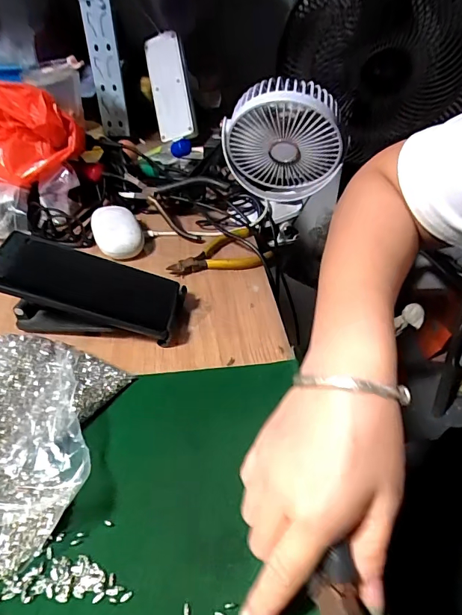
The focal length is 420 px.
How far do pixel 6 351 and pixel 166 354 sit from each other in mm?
129

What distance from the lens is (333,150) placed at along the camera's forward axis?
1.769ft

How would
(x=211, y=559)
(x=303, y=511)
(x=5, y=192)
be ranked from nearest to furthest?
1. (x=303, y=511)
2. (x=211, y=559)
3. (x=5, y=192)

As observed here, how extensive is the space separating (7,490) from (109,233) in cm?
29.9

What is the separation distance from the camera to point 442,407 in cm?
124.0

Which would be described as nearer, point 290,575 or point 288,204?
point 290,575

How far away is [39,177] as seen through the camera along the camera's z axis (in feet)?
1.82

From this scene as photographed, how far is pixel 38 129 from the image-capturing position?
19.95 inches

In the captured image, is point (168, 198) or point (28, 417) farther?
point (168, 198)

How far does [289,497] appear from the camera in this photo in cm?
20.0

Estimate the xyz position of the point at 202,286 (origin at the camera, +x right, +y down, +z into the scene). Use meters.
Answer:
(-0.031, -0.023, 0.463)

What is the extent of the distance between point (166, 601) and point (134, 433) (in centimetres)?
11.5

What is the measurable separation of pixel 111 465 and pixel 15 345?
12.7 cm

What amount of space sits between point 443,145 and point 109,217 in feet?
1.20

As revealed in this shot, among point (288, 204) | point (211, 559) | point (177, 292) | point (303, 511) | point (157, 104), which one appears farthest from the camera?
point (157, 104)

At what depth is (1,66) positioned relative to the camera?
74.9cm

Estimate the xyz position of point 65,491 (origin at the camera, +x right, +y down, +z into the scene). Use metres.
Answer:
(-0.108, 0.120, 0.274)

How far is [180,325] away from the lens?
407 millimetres

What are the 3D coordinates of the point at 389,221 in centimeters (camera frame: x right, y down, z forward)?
(10.6, -5.8, 28.2)

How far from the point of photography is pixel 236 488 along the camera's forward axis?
0.924ft

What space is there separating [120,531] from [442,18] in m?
0.90

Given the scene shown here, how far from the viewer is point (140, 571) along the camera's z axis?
0.807ft

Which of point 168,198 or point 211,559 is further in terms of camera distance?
point 168,198
